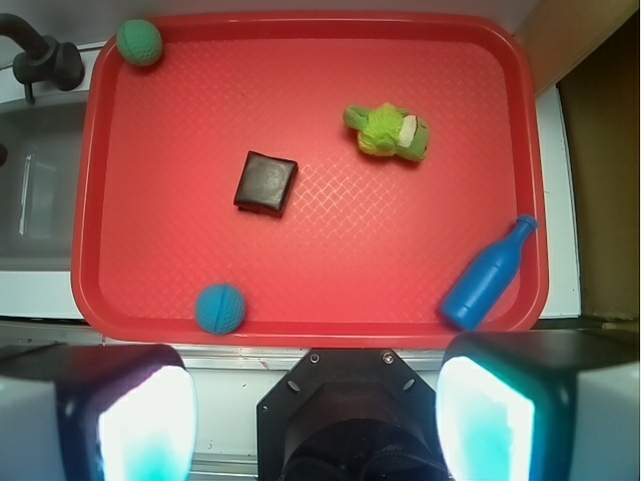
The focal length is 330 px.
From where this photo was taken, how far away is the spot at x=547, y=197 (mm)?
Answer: 335
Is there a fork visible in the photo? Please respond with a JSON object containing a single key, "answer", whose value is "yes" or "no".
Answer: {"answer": "no"}
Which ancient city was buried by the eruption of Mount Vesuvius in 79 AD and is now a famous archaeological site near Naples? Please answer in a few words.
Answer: The city of Pompeii
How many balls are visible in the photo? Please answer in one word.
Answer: Two
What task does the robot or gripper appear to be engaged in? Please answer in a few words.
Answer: Picking up or sorting small objects
